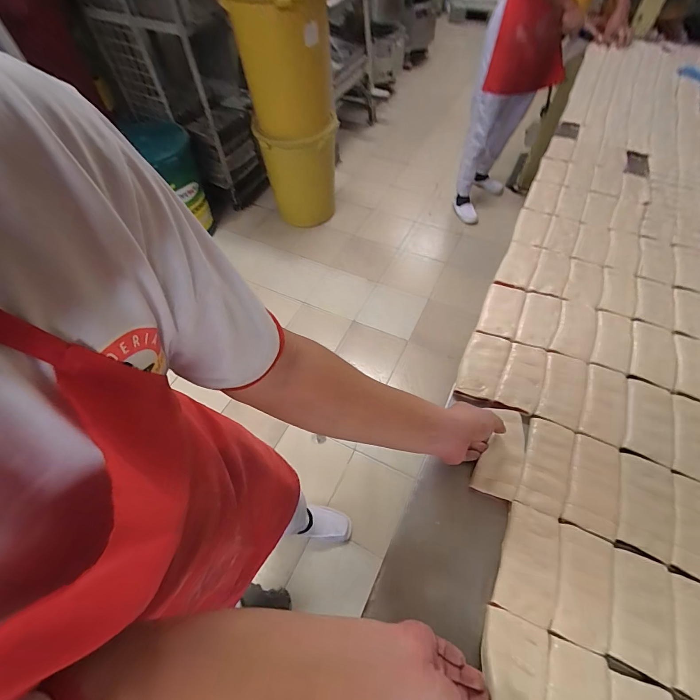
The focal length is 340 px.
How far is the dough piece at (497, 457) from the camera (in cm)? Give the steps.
Edges: (517, 412), (490, 495)
True span ~ 13.8 cm
Span in pixels = sqrt((517 - 490)**2 + (495 - 412)**2) = 87 px
Depth = focal length * true span / span in pixels = 340 * 13.8 / 87 = 53.9 cm
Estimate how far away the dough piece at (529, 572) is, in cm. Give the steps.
Edges: (542, 514), (520, 618)
True span ~ 14.2 cm
Span in pixels = sqrt((542 - 520)**2 + (618 - 514)**2) = 106 px
Depth = focal length * true span / span in pixels = 340 * 14.2 / 106 = 45.5 cm
